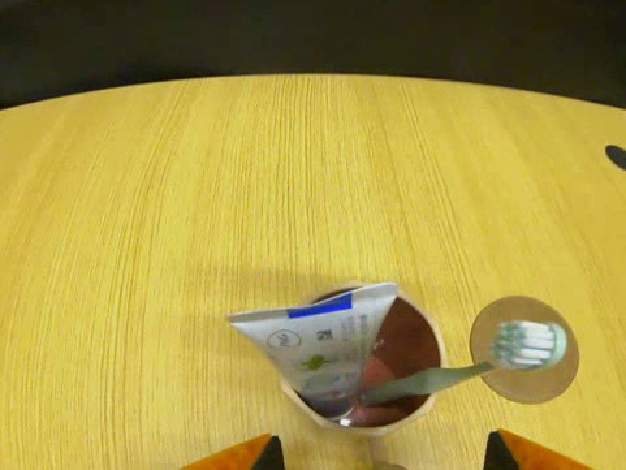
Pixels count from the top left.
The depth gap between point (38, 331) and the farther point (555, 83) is 18.0 cm.
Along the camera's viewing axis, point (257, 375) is 25.4 cm out.
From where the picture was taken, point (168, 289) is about 29.0 cm away.
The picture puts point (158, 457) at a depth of 21.5 cm.
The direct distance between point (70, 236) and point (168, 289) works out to 11.7 cm.
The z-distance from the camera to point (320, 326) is 12.0 cm.
